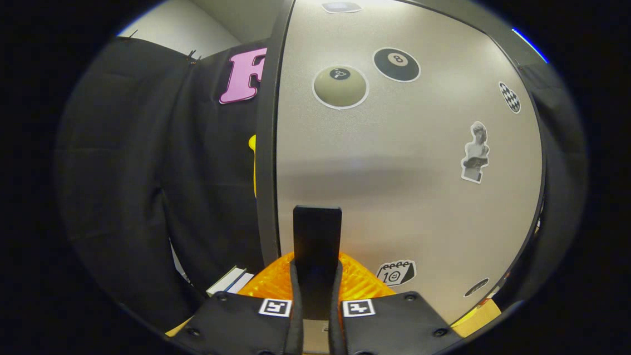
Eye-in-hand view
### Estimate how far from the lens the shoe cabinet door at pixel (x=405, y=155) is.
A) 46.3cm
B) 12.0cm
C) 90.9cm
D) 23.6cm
B

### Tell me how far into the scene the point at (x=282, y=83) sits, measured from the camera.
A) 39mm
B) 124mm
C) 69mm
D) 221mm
B

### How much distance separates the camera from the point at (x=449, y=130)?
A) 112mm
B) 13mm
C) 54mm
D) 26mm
A

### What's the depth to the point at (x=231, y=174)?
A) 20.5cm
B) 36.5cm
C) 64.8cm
C

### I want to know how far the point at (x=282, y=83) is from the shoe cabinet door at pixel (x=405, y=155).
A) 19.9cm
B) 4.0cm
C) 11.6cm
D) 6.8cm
C

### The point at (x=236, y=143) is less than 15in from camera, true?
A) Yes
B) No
B

